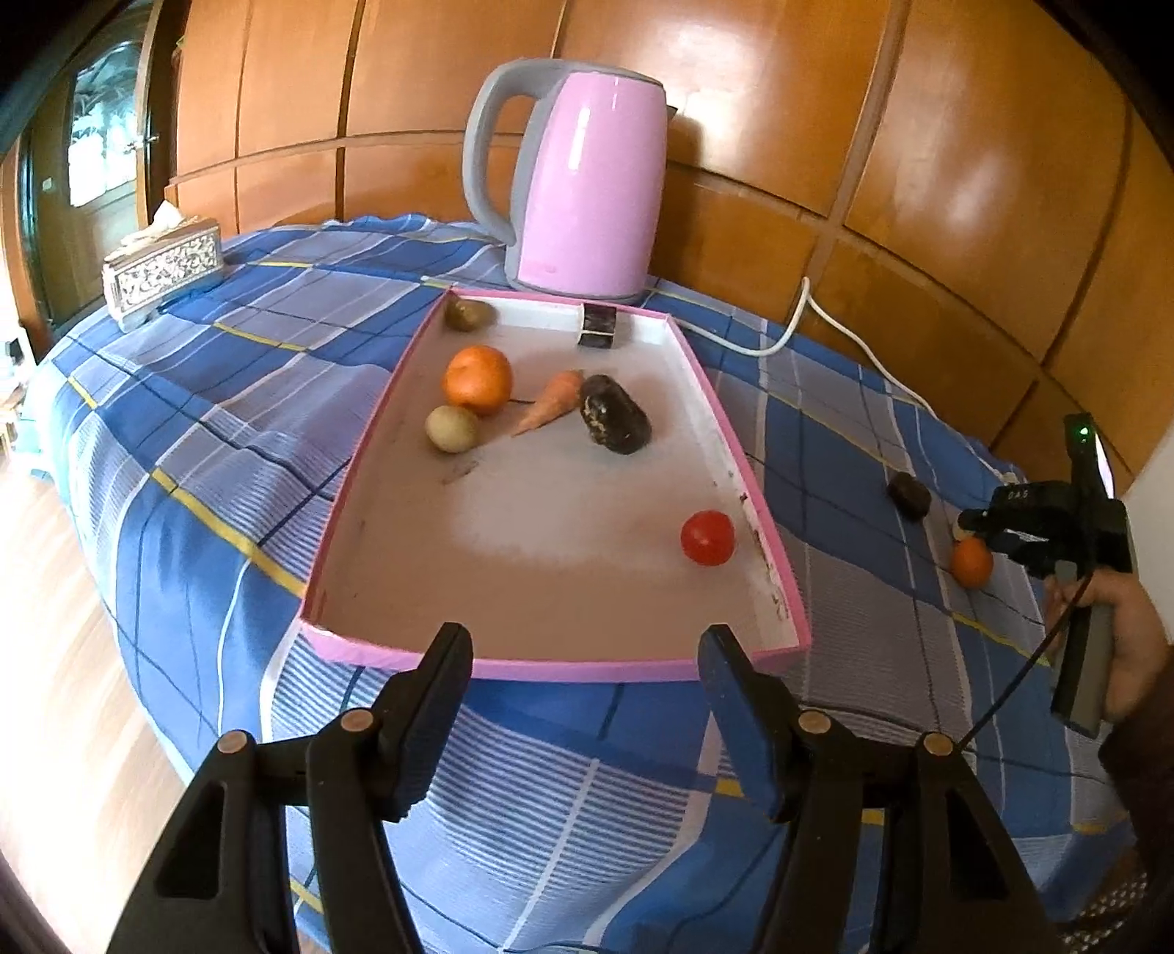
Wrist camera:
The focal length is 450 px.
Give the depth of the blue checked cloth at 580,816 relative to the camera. Roughly 129 mm.
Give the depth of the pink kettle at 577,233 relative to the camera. Roughly 343 mm.
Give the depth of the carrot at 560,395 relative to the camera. Roughly 260 mm.
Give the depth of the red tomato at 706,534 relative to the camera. Roughly 196 mm.
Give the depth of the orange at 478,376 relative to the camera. Roughly 234 mm.
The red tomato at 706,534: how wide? Probably around 25 mm.
